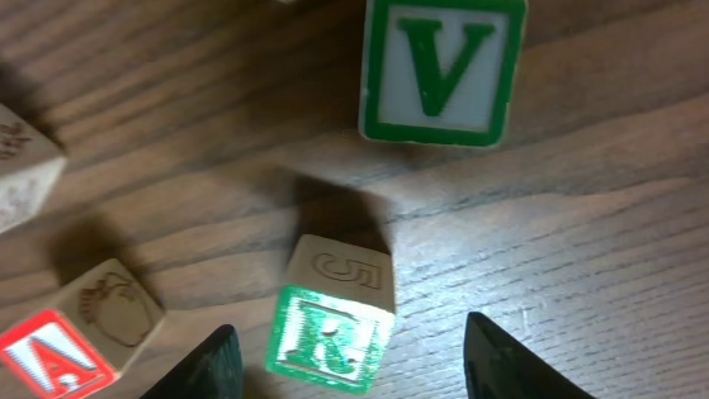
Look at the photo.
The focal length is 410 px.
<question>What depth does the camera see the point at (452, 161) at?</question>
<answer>4.7 inches</answer>
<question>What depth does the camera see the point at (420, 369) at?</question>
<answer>5.7 inches</answer>
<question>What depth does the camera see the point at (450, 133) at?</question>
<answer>3.4 inches</answer>
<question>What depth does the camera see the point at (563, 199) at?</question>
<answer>4.8 inches</answer>
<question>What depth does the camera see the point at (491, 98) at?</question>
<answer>3.3 inches</answer>
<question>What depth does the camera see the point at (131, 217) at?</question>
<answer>5.2 inches</answer>
